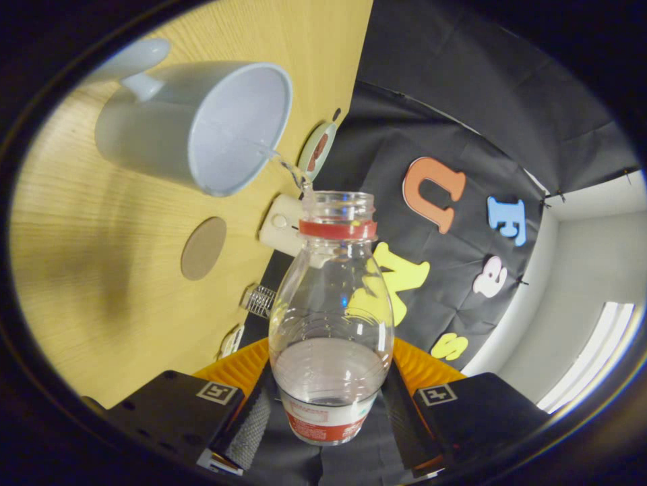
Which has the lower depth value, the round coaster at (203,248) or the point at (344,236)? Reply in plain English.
That's the point at (344,236).
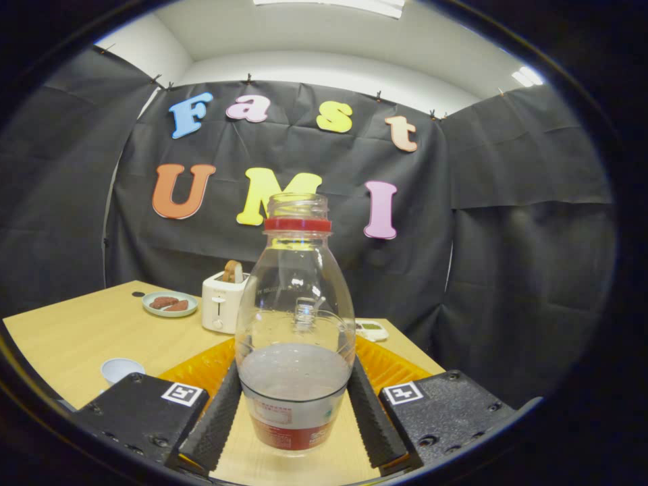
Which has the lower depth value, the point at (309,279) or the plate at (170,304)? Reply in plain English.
That's the point at (309,279).
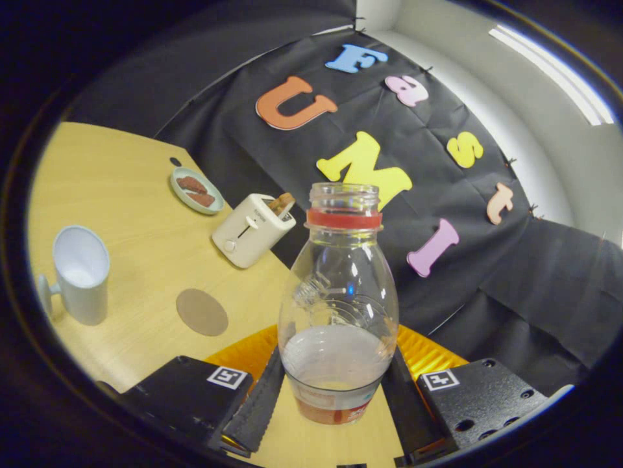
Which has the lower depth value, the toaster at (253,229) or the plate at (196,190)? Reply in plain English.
That's the toaster.
